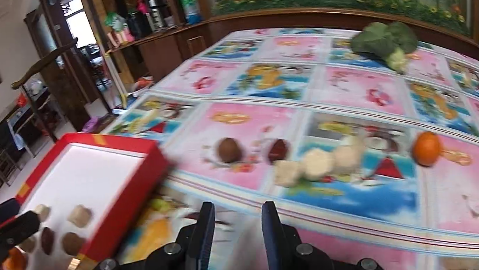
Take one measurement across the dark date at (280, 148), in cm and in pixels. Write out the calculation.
Physical size ~ 2.1 cm
Opposite edges: (267, 153), (288, 146)
Size in pixels = sqrt((288 - 267)**2 + (153 - 146)**2) = 22 px
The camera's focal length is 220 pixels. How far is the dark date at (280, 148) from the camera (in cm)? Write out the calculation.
Depth = focal length * physical size / size in pixels = 220 * 2.1 / 22 = 21.0 cm
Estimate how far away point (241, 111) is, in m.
0.28
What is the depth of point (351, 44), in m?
0.33
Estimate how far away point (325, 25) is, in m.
0.95
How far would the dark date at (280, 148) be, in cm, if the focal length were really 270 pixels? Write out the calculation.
Depth = focal length * physical size / size in pixels = 270 * 2.1 / 22 = 25.8 cm
